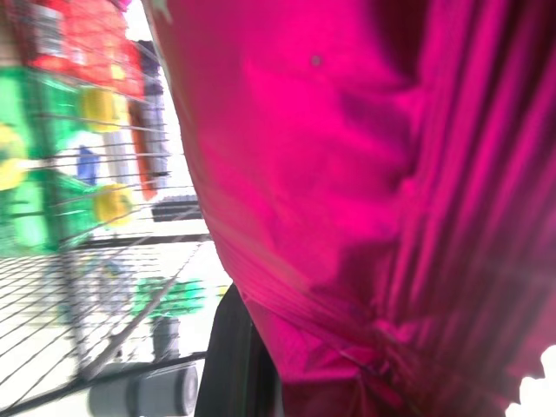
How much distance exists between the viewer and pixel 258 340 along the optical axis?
64mm

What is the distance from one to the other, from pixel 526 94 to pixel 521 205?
1.8cm

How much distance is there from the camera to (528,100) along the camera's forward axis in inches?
2.08

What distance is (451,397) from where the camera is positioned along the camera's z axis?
5.7cm

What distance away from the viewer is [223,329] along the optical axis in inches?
2.51

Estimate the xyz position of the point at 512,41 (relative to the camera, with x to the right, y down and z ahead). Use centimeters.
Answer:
(3.7, -2.5, 5.2)

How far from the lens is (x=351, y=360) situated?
2.49 inches

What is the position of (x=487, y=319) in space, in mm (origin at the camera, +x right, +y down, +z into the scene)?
(33, 17, 53)

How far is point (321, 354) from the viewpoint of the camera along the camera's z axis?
6.4 cm

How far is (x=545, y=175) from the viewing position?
0.05 metres

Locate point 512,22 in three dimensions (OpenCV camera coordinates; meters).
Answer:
(0.035, -0.027, 0.049)

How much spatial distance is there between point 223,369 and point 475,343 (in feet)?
0.14

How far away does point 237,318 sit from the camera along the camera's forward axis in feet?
0.21

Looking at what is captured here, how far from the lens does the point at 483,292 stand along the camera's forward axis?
53 mm

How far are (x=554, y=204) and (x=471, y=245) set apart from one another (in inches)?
0.61
